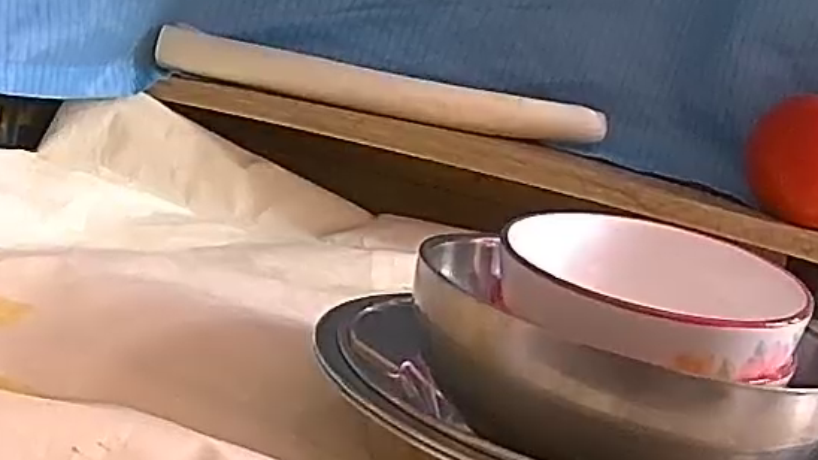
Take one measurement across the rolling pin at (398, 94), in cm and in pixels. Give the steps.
Physical span ≈ 23.7 cm
Opposite edges: (156, 45), (605, 136)
Apparent span = √((605 − 156)² + (136 − 45)²) = 458 px
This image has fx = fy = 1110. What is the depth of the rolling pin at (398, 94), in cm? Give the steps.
Depth = focal length × physical span / apparent span = 1110 × 23.7 / 458 = 57.4 cm
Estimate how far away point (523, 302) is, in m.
0.280
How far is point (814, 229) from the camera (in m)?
0.505
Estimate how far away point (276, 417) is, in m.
0.302
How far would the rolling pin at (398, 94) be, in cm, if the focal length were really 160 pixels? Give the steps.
Depth = focal length × physical span / apparent span = 160 × 23.7 / 458 = 8.3 cm
